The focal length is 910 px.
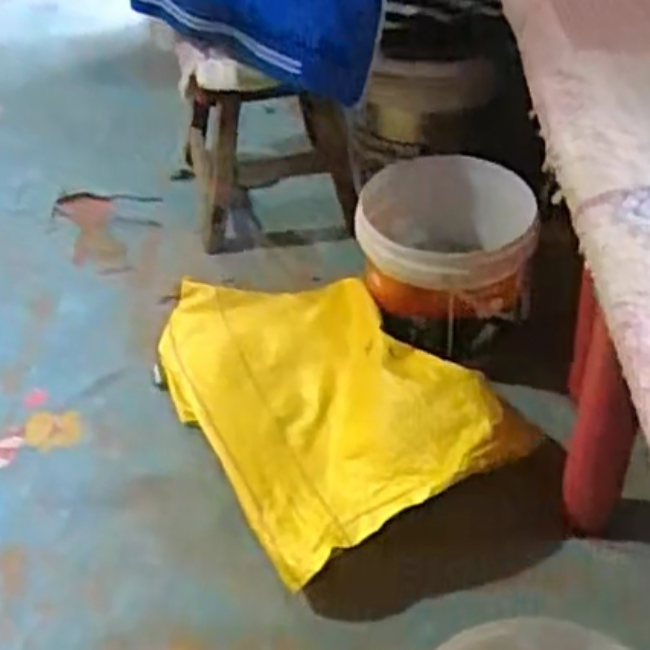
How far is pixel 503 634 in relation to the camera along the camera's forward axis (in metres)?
0.66

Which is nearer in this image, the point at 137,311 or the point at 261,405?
the point at 261,405

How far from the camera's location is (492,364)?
3.674 ft

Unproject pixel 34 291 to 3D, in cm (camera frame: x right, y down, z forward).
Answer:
(-39.8, -4.5, 126.3)

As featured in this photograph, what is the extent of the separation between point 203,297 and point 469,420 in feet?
1.45

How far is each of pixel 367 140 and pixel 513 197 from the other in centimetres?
25.3

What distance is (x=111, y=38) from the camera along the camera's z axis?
1517mm

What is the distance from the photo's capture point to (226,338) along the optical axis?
1.11m

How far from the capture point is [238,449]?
99.6 cm

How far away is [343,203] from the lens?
1301 millimetres

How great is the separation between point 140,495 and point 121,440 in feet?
0.30

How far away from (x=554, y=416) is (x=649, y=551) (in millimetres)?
205

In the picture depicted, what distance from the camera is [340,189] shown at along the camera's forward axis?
1294 mm

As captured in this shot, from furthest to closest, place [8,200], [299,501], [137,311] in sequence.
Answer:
1. [8,200]
2. [137,311]
3. [299,501]

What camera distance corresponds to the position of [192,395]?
3.436 ft

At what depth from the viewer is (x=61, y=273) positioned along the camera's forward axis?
1295 mm

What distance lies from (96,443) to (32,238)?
420mm

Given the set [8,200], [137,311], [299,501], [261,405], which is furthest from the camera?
[8,200]

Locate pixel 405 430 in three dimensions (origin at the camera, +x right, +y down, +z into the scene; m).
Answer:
(0.080, 0.105, 0.904)

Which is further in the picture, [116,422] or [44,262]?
[44,262]

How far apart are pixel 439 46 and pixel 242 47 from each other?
0.775 feet

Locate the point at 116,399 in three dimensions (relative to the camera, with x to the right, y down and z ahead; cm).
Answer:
(-25.3, 9.1, 111.3)

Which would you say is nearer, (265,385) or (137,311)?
(265,385)
